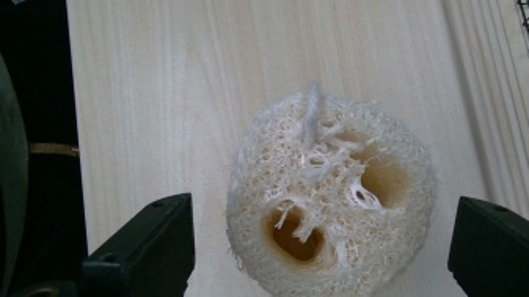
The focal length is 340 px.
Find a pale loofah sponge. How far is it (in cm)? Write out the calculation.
Location: (328, 206)
Endpoints: (232, 171), (424, 233)
Size in the image = √((424 − 232)² + (233 − 171)²) = 202 px
Actual size ≈ 5.9 cm
Depth = focal length × actual size / size in the image = 340 × 5.9 / 202 = 9.9 cm
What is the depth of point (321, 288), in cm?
9.7
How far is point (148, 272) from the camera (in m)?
0.070
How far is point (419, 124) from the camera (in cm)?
17.6
